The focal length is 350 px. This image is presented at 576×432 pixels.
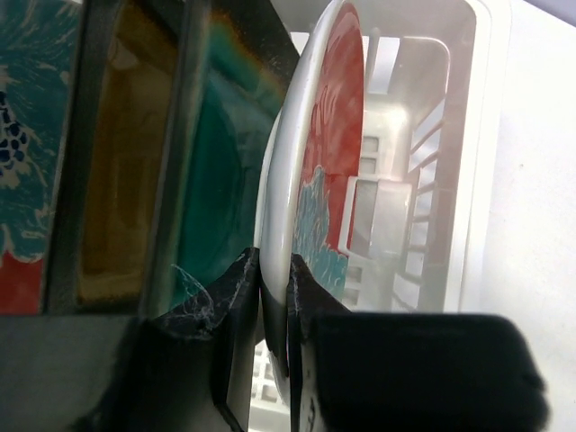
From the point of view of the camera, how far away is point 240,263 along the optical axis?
124 millimetres

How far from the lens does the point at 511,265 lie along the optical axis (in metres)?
0.302

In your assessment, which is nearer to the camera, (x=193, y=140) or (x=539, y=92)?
(x=193, y=140)

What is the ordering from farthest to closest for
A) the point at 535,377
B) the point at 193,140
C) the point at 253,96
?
the point at 253,96 → the point at 193,140 → the point at 535,377

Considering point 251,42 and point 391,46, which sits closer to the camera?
point 251,42

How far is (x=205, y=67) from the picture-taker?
164 mm

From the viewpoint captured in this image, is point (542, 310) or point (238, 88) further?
point (542, 310)

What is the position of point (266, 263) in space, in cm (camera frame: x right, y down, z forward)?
(-0.7, 1.4, 11.6)

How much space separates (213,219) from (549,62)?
1.064 feet

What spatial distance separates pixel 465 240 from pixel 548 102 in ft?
0.724

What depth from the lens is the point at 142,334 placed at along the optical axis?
0.039 meters

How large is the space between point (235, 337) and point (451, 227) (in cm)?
14.3

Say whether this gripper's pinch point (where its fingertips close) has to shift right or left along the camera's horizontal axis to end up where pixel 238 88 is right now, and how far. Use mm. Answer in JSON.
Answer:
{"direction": "left", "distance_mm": 22}

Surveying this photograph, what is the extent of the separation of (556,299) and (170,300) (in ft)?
1.024

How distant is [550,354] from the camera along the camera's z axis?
0.962ft

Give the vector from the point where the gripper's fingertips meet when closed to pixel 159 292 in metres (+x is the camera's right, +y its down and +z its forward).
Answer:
(-0.050, 0.016, 0.005)

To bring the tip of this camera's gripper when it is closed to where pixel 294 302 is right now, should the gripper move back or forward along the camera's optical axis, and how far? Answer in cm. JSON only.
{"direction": "back", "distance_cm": 6.0}

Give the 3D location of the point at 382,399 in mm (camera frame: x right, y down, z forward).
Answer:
(8, 15, 30)

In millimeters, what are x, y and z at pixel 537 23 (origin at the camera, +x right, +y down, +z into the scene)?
(222, -174, 311)

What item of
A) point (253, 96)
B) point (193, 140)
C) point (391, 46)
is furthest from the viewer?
point (391, 46)

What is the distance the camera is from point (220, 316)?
7.9cm

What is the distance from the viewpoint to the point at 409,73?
0.263 m

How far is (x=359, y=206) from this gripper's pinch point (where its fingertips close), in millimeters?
180

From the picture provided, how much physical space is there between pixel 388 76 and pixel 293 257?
0.223 m

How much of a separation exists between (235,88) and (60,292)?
131 mm

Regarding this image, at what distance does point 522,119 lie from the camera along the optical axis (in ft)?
1.011

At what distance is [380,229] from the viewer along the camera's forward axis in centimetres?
30.9
